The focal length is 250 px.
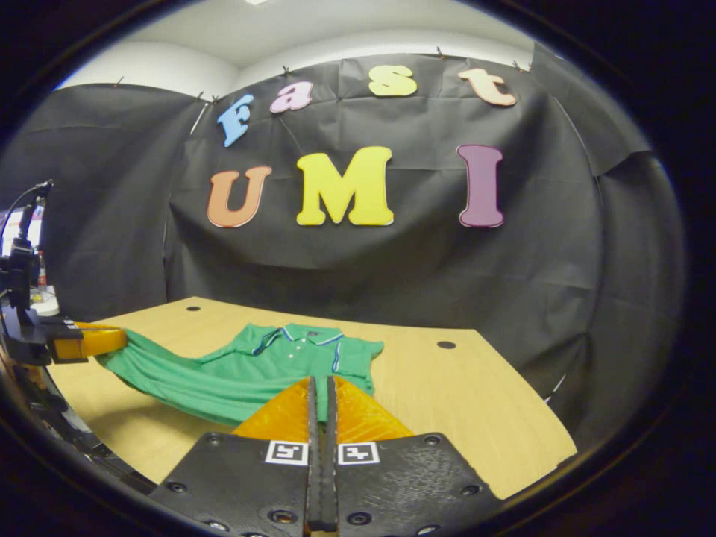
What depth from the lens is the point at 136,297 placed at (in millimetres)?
697

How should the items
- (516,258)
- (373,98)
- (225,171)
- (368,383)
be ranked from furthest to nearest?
(225,171) > (373,98) > (516,258) > (368,383)

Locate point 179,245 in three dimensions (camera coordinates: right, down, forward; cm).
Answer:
(-82.9, -13.1, 88.1)

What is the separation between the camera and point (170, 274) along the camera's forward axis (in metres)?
0.857

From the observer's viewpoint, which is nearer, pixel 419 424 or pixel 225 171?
pixel 419 424

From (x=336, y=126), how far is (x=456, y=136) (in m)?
0.438

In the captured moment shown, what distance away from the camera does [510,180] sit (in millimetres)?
597

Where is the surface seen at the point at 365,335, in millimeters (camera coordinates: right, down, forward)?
(25, 213, 643)

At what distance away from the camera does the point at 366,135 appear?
2.361 ft

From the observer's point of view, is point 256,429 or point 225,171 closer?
point 256,429

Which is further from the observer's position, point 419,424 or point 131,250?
point 131,250

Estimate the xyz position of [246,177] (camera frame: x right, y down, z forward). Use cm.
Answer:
(-44.8, -43.4, 84.2)

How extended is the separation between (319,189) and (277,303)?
499 millimetres

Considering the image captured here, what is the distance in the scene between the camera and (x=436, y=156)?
660 millimetres

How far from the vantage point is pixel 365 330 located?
0.681 m

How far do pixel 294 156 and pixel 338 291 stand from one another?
0.599 metres

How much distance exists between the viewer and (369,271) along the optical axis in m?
0.768

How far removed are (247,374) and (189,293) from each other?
0.785 m

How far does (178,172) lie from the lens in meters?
0.875

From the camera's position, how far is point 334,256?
2.542 ft

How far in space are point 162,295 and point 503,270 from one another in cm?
138.2

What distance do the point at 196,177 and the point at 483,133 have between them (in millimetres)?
1239

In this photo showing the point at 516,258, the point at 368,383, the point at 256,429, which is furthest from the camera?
the point at 516,258
